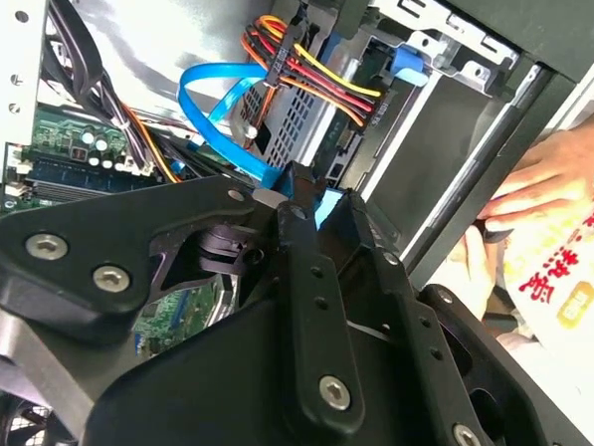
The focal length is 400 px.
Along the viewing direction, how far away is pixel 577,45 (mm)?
It's 177 mm away.
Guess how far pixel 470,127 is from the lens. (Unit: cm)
It's 22 cm away.
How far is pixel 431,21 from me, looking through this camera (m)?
Roughly 0.15 m from the viewpoint.
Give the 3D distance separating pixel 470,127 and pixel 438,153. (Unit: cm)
~3 cm
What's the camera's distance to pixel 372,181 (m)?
It's roughly 0.21 m from the lens.
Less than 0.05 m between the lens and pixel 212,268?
no
